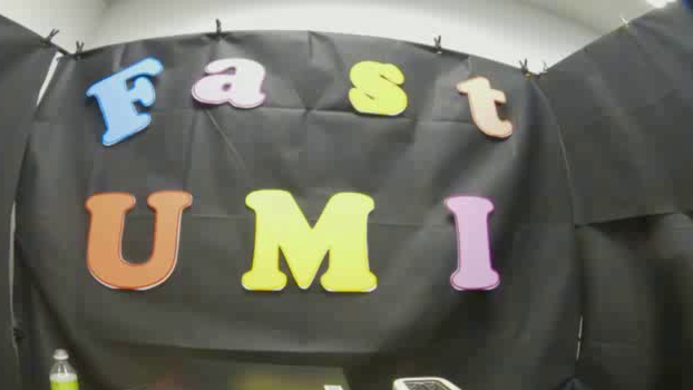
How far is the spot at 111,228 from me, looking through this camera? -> About 82.7 centimetres.
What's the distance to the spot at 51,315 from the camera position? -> About 69.0 centimetres.
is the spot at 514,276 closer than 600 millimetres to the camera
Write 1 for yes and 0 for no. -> 0
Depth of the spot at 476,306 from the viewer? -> About 92.8 centimetres.
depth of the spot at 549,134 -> About 116.2 centimetres.
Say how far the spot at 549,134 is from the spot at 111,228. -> About 148.5 centimetres.
